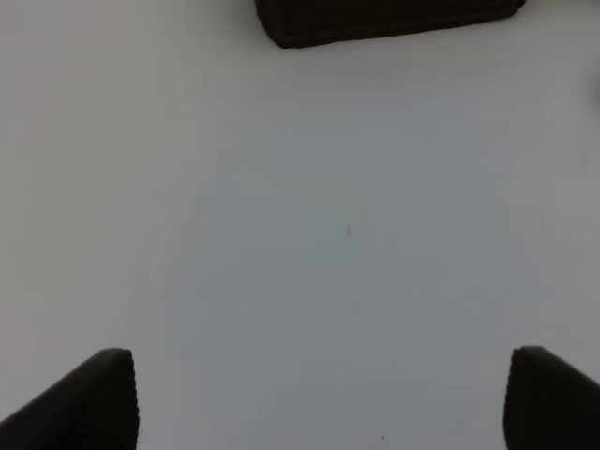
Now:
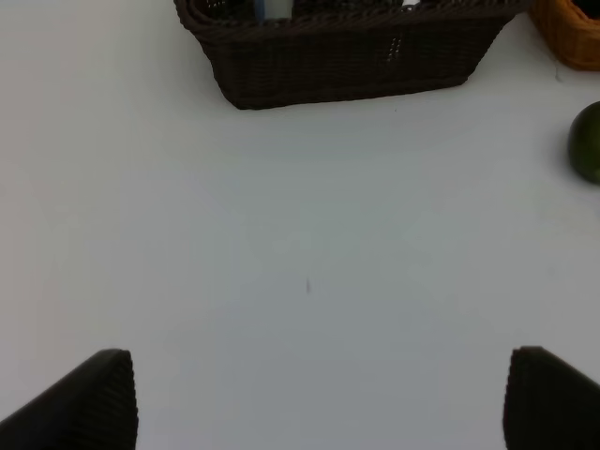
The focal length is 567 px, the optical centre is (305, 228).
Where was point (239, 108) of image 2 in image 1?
[282, 47]
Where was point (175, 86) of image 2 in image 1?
[219, 25]
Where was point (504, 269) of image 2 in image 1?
[546, 210]
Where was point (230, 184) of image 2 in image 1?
[275, 126]
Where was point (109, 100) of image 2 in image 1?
[155, 41]
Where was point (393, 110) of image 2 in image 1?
[438, 45]
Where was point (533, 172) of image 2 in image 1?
[581, 109]
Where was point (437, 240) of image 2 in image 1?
[479, 181]
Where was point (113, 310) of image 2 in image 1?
[171, 248]
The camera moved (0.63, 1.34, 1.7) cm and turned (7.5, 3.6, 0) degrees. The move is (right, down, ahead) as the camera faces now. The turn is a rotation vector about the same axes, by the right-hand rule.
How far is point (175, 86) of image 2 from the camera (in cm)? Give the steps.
In image 1: (219, 25)
Lens distortion: small
Corrected for the turn = (219, 25) rotated by (-7.5, -3.6, 0) degrees = (186, 104)
Shift in y = 104 - 86 = 18 px
Pixels from centre = 104 - 228 = -124 px
Depth = (focal length * move down - pixels from centre * move ahead) / shift = (567 * 1.34 - (-124) * 1.7) / 18 = (759.78 - (-210.8)) / 18 = 970.58 / 18 = 53.9 cm
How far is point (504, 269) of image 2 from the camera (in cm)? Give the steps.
In image 1: (546, 210)
Lens distortion: small
Corrected for the turn = (546, 210) rotated by (-7.5, -3.6, 0) degrees = (506, 284)
Shift in y = 284 - 269 = 15 px
Pixels from centre = 284 - 228 = 56 px
Depth = (focal length * move down - pixels from centre * move ahead) / shift = (567 * 1.34 - 56 * 1.7) / 15 = (759.78 - 95.2) / 15 = 664.58 / 15 = 44.3 cm
